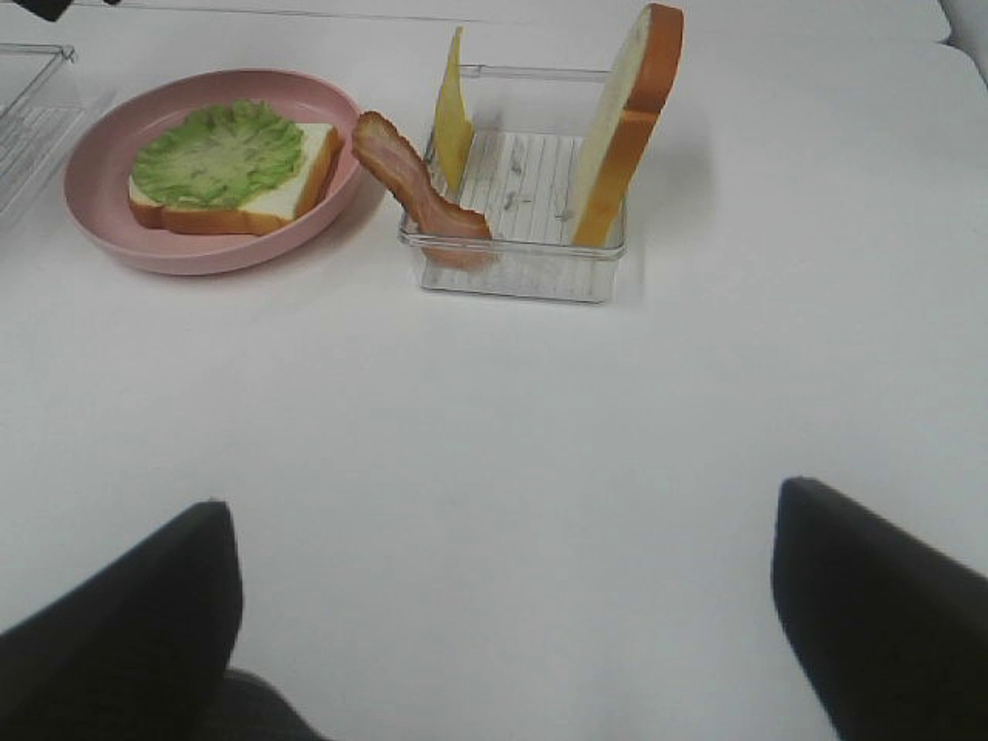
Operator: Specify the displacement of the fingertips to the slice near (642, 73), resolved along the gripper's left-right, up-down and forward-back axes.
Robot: 8.4 cm right; 5.9 cm up; 32.4 cm forward.
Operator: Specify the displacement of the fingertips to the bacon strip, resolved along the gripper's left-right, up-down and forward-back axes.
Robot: 5.6 cm left; 1.8 cm up; 34.8 cm forward.
